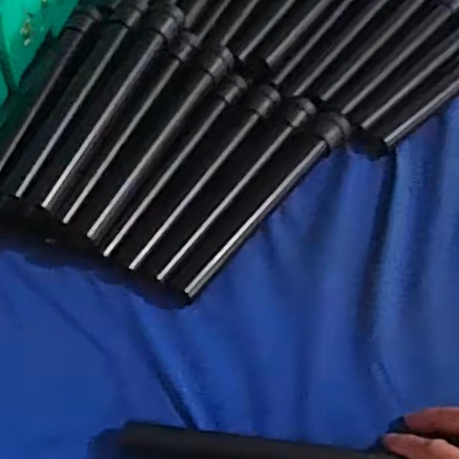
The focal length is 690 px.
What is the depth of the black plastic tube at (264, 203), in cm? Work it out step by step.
Edge pixels: (340, 115), (172, 291)
True size ≈ 21.4 cm
Size in the image = √((340 − 172)² + (291 − 115)²) = 243 px
Depth = focal length × true size ÷ size in the image = 690 × 21.4 ÷ 243 = 60.8 cm
